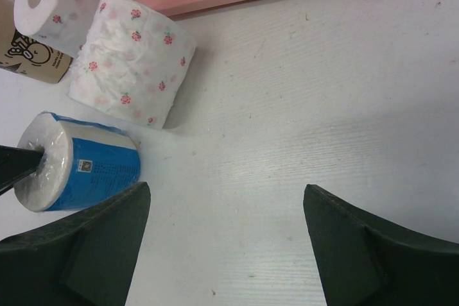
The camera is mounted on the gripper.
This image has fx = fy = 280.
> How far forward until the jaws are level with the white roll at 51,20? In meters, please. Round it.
about 0.25m
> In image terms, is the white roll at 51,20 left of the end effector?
yep
